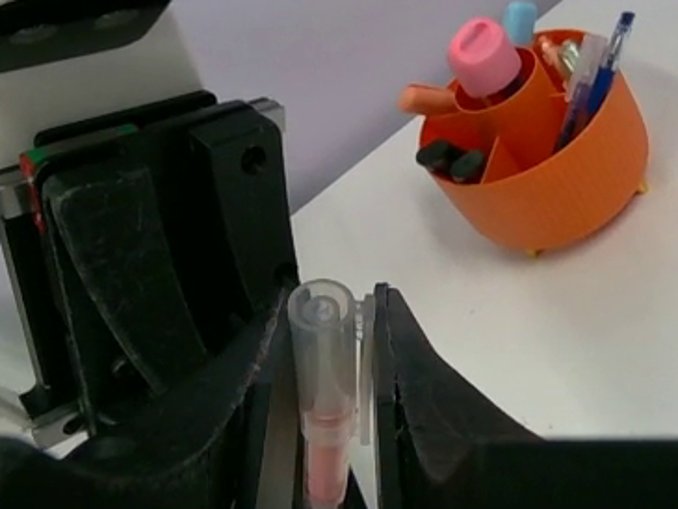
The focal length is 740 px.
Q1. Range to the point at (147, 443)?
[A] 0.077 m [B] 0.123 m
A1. [A] 0.077 m

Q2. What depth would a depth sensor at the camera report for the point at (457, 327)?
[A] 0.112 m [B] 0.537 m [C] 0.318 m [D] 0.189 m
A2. [B] 0.537 m

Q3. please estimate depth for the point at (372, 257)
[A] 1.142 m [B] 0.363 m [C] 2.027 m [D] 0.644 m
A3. [D] 0.644 m

